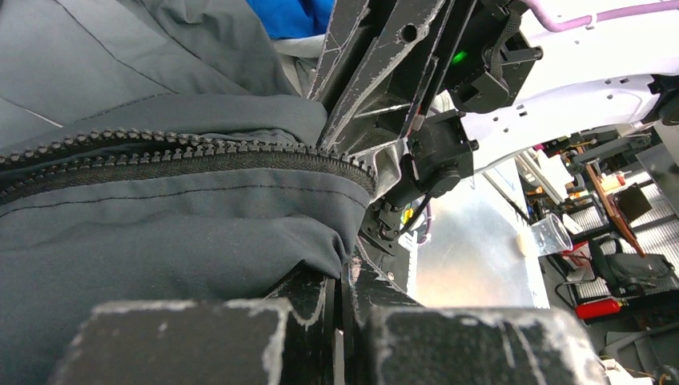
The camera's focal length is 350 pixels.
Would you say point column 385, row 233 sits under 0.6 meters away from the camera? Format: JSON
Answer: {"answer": true}
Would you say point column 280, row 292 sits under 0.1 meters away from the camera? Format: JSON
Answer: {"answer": true}
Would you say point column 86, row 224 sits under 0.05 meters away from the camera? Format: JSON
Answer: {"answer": false}
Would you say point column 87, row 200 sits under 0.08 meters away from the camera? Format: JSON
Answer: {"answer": false}
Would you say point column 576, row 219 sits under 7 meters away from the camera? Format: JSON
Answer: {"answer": true}
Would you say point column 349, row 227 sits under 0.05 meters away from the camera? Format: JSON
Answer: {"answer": false}
